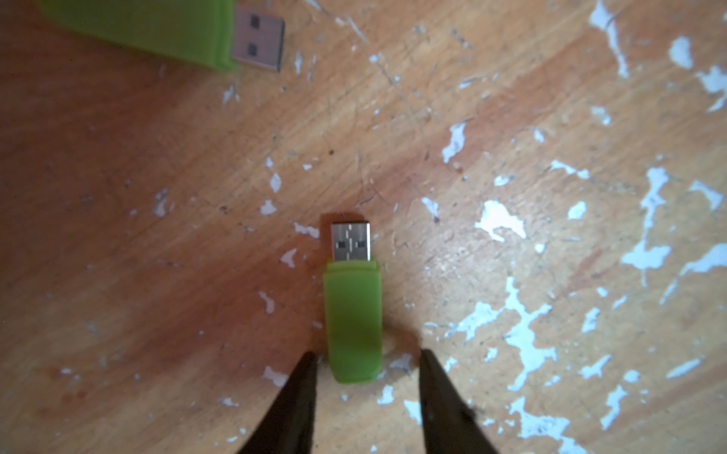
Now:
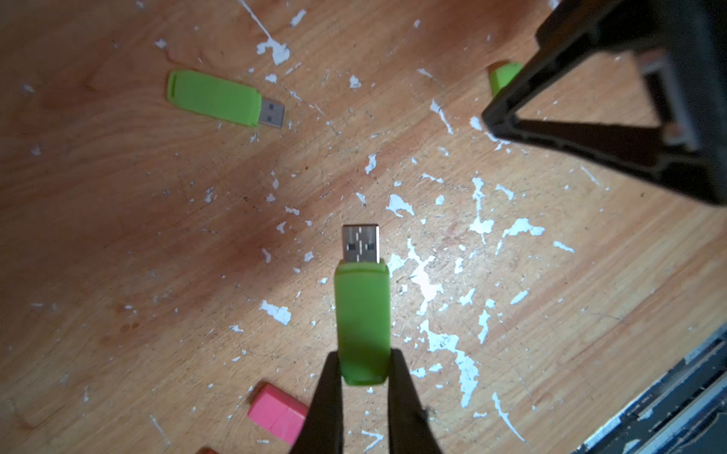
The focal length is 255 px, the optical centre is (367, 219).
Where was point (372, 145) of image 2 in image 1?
[459, 104]
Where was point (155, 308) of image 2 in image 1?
[106, 373]
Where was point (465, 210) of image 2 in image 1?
[622, 229]
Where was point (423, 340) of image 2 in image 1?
[513, 424]
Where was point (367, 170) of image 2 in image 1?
[446, 156]
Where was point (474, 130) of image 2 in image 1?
[674, 68]
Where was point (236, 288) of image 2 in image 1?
[222, 348]
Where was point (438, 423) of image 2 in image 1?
out of view
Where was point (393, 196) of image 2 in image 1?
[491, 205]
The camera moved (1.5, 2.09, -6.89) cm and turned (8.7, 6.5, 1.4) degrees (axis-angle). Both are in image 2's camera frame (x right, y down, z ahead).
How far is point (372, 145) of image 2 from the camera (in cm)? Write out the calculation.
Match in image 1: (459, 104)
Lens distortion: small
Without the rotation = (459, 104) rotated by (-8.7, -6.5, -1.4) degrees = (421, 149)
Parallax in x = 421 − 372 = 49 px
Pixels from centre = 421 − 367 = 54 px
Depth = (focal length × move right − pixels from centre × move ahead) / parallax = (255 × 1.5 − 54 × (-6.89)) / 49 = (382.5 − (-372.06)) / 49 = 754.56 / 49 = 15.4 cm
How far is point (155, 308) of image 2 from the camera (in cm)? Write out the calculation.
Match in image 1: (106, 373)
Lens distortion: small, but non-square pixels can throw off triangulation
Estimated depth ≈ 14.0 cm
